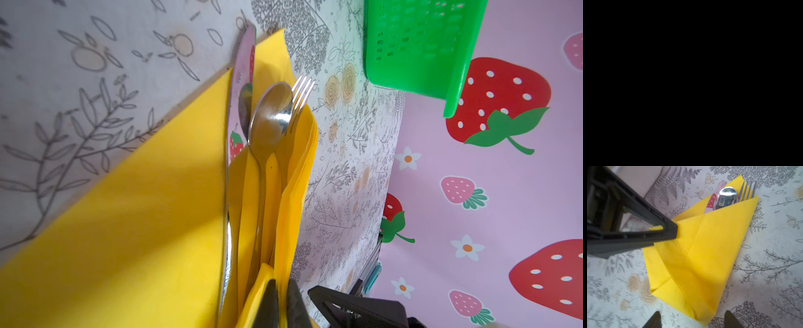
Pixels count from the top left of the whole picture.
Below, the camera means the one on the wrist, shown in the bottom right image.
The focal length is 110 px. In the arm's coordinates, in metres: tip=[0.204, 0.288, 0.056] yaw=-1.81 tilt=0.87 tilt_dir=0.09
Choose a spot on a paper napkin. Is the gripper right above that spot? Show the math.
Paper napkin: at (699, 256)
Spot straight below the gripper: (704, 311)
Offset right in the image ≈ 0.006 m (measured in the arm's xy plane; from this camera angle, the point appears left of the landing spot)
Offset up in the image ≈ 0.057 m
Image right, in the arm's axes = (cos(yaw), sin(yaw)) = (cos(-1.81), sin(-1.81)) = (-0.237, -0.972)
Image up, in the arm's axes = (-sin(yaw), cos(yaw)) = (0.972, -0.237)
Move = offset right · image right + offset up · image up = 0.006 · (-0.237, -0.972) + 0.057 · (0.972, -0.237) = (0.054, -0.019) m
New position = tip + move = (0.204, 0.288) + (0.054, -0.019) = (0.258, 0.269) m
Distance to move = √(0.054² + (-0.019)²) = 0.057 m
Lined up (within 0.02 m)? 0.057 ≥ 0.02, so no
